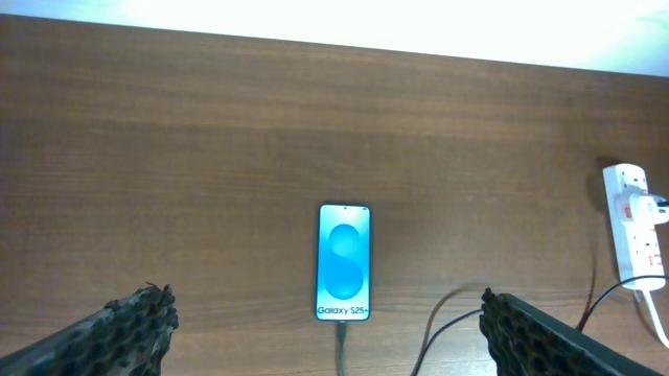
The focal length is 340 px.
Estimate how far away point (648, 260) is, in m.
0.545
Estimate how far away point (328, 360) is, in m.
0.453
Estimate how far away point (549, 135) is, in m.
0.592
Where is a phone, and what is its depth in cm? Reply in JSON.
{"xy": [345, 219], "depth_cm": 48.7}
